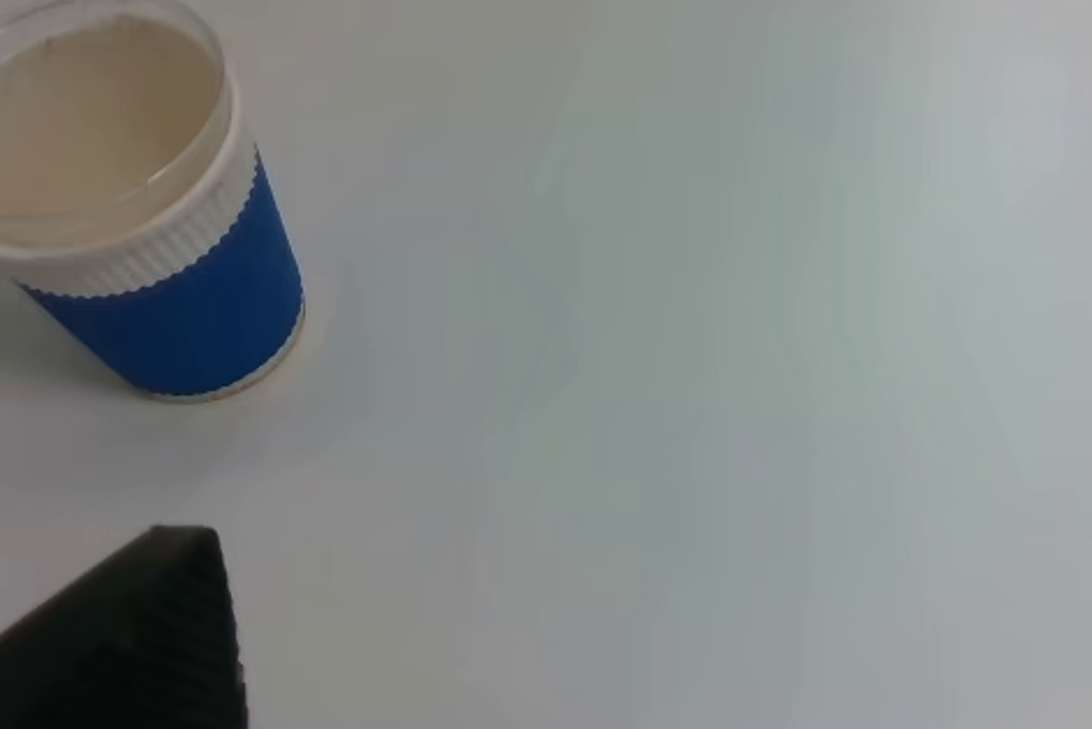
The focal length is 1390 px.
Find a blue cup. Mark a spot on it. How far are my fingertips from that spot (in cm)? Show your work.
Where the fingertips would meet: pixel (789, 659), depth ≈ 12.0 cm
Blue cup: pixel (167, 264), depth ≈ 34.9 cm
Ahead = object depth - fingertip depth = 34.9 - 12.0 = 22.9 cm
Right of the fingertips ≈ -14.6 cm
Down from the fingertips ≈ -4.0 cm
Total distance = √(ahead² + right² + down²) = √(22.9² + (-14.6)² + (-4.0)²) = 27.5 cm
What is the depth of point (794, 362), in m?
0.412
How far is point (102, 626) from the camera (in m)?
0.099
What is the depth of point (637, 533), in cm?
37.9
